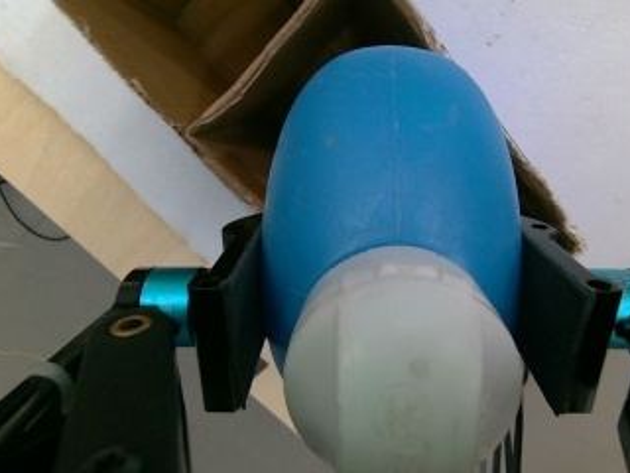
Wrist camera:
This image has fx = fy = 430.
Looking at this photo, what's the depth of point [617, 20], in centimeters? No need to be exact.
28
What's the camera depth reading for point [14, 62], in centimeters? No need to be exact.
35
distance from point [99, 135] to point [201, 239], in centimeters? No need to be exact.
12
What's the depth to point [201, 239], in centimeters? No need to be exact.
37
